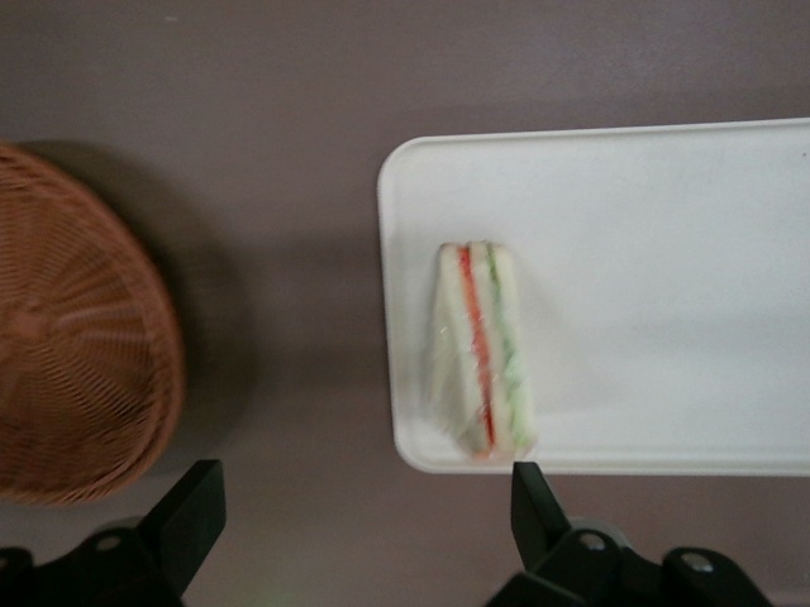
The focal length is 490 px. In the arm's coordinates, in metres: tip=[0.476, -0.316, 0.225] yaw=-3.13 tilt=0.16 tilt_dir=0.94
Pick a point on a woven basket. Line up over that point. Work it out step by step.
Woven basket: at (91, 347)
Where the gripper would land: (418, 294)
Gap right in the picture ≈ -0.265 m
Gap up in the picture ≈ -0.044 m
Picture right, in the arm's axes = (cos(yaw), sin(yaw)) = (cos(-3.13), sin(-3.13)) = (-1.000, -0.012)
Picture up, in the arm's axes = (-sin(yaw), cos(yaw)) = (0.012, -1.000)
Move = gap right × picture right + gap up × picture up = -0.265 × (-1.000, -0.012) + (-0.044) × (0.012, -1.000) = (0.264, 0.047) m
Target = tip + move = (0.476, -0.316) + (0.264, 0.047) = (0.740, -0.269) m
Distance to move = √(0.264² + 0.047²) = 0.268 m
Lined up before the move (within 0.02 m)? 0.268 ≥ 0.02, so no
